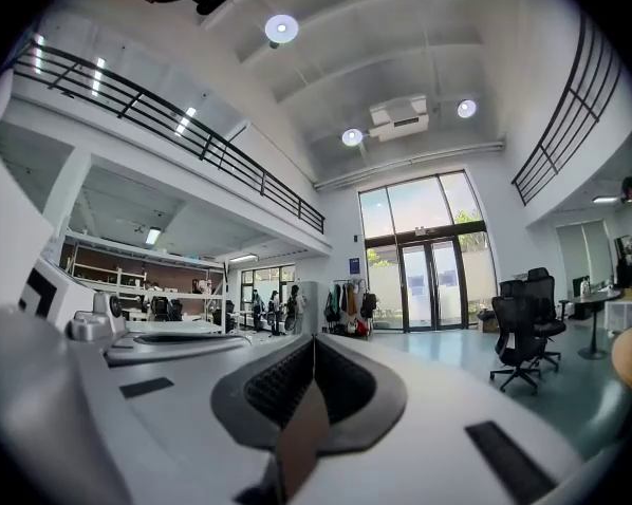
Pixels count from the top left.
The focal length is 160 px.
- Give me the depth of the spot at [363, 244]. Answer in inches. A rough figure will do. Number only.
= 183
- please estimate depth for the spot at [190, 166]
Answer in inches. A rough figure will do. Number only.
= 64
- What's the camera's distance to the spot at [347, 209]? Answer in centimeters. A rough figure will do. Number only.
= 515
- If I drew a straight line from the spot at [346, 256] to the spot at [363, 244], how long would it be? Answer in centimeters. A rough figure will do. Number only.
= 62
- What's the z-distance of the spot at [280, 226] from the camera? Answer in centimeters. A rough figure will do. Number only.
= 321
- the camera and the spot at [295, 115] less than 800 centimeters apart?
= yes
